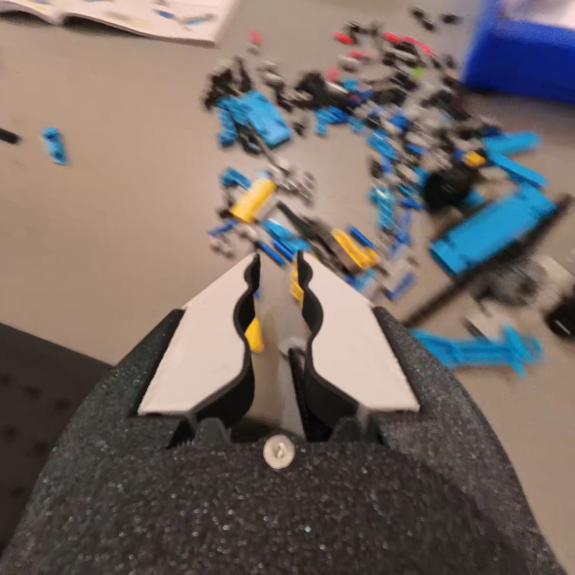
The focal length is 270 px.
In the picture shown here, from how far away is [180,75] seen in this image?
0.247 metres

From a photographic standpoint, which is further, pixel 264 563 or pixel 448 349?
pixel 448 349

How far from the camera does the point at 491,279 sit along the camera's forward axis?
0.563 feet

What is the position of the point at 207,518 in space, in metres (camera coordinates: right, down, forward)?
(-0.013, 0.037, 0.044)

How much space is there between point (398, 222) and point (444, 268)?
0.149 feet

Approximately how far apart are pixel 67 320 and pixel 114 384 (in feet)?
0.554

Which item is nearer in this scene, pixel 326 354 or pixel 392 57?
pixel 326 354

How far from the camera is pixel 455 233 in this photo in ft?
0.612

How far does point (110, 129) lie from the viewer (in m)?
0.235

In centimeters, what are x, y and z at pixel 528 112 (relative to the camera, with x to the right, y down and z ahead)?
(19.7, -14.3, 21.7)

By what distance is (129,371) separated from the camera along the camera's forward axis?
72mm

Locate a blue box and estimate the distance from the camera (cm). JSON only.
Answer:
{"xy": [534, 51], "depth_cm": 17.8}

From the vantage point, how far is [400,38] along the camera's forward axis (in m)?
0.242

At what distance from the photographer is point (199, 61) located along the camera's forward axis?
251 millimetres

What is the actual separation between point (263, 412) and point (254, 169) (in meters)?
0.184

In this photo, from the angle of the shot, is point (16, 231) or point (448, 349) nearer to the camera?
point (448, 349)

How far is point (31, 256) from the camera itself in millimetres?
205

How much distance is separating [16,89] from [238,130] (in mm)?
237
